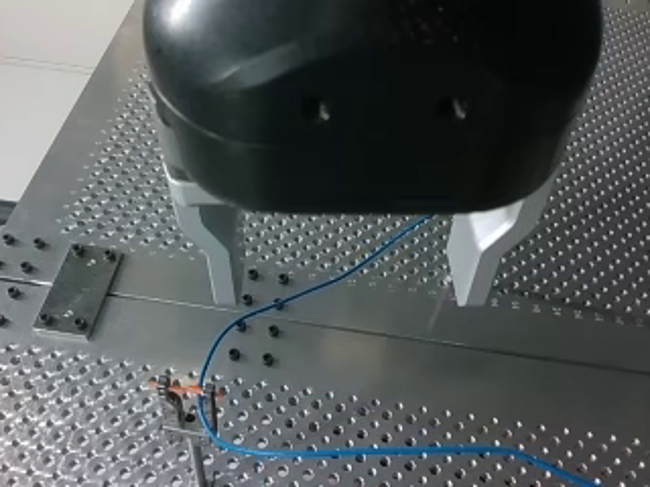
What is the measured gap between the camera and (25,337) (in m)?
0.534

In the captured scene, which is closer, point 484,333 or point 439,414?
point 439,414

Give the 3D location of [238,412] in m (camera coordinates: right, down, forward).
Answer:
(-0.072, 0.141, 0.508)

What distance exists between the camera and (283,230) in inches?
25.22

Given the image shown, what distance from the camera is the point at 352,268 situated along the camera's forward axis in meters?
0.612

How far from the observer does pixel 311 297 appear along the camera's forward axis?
590 mm

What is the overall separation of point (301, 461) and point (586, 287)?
33.9 centimetres

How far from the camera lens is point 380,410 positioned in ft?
1.710

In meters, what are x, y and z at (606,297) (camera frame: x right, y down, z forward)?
(0.278, 0.054, 0.622)

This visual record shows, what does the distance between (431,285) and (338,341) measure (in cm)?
11.7

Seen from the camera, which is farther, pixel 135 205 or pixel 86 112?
pixel 86 112

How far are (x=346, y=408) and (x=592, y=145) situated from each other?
475mm

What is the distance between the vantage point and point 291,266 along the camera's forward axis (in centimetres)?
61.2

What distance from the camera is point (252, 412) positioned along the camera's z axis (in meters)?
0.509

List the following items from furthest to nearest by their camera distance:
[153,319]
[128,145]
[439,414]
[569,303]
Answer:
1. [128,145]
2. [569,303]
3. [153,319]
4. [439,414]

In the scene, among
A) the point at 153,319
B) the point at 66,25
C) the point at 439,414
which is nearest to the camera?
the point at 439,414

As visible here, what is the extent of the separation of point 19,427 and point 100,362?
0.261 feet

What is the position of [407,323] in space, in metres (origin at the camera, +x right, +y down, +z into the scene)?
(0.077, 0.076, 0.580)

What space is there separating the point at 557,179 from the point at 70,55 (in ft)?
5.098

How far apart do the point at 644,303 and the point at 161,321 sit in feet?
1.542

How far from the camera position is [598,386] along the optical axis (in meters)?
0.556

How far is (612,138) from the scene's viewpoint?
0.783 meters

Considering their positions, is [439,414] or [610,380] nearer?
[439,414]
